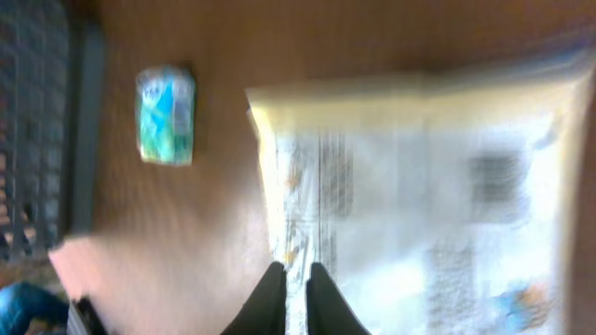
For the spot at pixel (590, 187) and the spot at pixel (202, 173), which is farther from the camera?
It's the spot at pixel (202, 173).
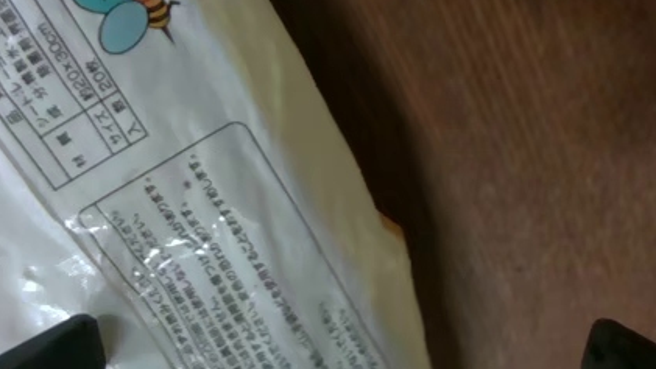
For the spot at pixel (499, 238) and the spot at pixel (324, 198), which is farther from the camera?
It's the spot at pixel (499, 238).
